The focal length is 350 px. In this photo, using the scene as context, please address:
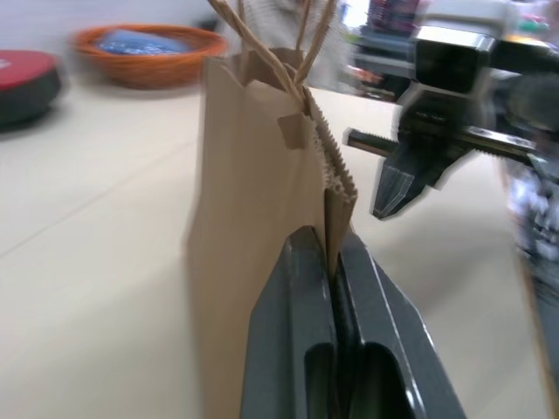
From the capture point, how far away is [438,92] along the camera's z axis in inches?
8.58

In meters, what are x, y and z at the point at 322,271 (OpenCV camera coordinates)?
(0.009, 0.012, 0.069)

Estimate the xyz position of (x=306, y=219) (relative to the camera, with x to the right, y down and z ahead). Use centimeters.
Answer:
(0.7, 0.2, 8.5)

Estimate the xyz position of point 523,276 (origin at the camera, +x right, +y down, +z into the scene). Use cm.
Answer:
(22.9, 6.1, 31.9)

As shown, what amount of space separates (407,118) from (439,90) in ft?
0.085

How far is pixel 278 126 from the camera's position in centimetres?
10.8

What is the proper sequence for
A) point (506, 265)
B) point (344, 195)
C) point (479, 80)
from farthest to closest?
point (506, 265)
point (479, 80)
point (344, 195)

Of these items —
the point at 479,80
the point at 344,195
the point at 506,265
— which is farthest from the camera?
the point at 506,265

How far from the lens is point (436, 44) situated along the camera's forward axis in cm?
18.9

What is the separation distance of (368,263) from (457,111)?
0.189 meters

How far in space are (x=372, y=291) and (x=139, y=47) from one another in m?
0.728

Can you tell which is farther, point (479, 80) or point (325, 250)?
point (479, 80)

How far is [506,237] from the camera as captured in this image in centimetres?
36.9

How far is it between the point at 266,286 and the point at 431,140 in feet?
0.668

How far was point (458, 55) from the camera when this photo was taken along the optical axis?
0.188 metres

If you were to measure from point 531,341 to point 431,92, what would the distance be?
0.673 ft

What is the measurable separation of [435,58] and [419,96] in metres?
0.032

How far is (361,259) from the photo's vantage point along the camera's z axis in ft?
0.236

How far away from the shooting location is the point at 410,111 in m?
0.231

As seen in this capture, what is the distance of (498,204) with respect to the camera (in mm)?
419

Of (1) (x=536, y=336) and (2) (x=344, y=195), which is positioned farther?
(1) (x=536, y=336)

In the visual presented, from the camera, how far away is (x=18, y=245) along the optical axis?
30.1 centimetres
